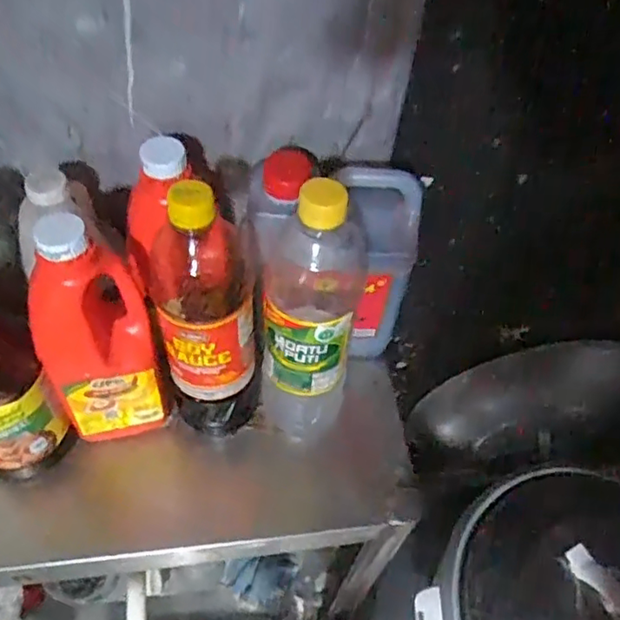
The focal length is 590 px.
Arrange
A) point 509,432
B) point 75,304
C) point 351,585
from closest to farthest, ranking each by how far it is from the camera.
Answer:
point 75,304
point 351,585
point 509,432

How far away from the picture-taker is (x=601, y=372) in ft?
2.988

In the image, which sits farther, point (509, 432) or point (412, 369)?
point (509, 432)

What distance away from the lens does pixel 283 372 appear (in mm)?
505

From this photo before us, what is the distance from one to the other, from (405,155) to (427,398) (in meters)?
0.521

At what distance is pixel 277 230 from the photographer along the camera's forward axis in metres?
0.477

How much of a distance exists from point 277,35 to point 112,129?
15.1cm

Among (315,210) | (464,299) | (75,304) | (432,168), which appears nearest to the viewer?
(315,210)

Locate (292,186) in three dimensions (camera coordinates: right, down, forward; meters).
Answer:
(-0.014, -0.100, 0.475)

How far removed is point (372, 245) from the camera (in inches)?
19.34

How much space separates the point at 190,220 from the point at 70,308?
123mm

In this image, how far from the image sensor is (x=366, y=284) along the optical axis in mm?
523

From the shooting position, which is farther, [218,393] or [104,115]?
[218,393]

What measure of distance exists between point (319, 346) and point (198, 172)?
0.195 metres

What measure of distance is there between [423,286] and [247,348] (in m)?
0.352

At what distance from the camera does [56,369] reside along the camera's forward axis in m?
0.460

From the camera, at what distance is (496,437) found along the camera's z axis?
1.019 m

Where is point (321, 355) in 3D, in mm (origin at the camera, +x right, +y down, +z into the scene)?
(9, 37, 474)

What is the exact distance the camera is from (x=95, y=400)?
0.507 metres

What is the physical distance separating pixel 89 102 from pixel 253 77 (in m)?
0.126

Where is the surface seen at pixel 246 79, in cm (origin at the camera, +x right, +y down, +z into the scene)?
(-5.0, -18.0, 46.2)

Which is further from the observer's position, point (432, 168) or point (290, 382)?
point (432, 168)

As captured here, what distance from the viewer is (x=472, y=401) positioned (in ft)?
3.209
